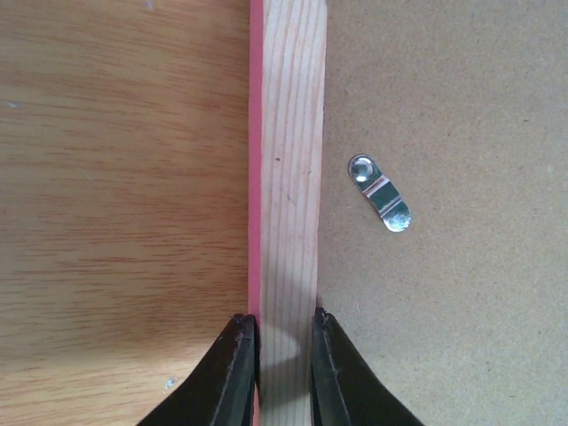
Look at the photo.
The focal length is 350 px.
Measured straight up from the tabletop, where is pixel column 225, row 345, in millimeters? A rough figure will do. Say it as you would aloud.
Thirty-nine millimetres
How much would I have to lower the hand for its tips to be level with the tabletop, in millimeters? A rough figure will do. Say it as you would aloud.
Nineteen millimetres
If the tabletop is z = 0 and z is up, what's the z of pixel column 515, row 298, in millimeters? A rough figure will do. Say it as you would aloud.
Zero millimetres
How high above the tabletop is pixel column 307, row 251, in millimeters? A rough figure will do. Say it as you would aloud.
Twenty-four millimetres
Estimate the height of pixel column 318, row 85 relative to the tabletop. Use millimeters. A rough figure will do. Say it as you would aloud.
Twenty millimetres
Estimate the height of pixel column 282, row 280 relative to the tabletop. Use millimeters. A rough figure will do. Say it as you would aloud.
Twenty-five millimetres
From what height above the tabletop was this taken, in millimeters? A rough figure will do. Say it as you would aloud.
One hundred four millimetres
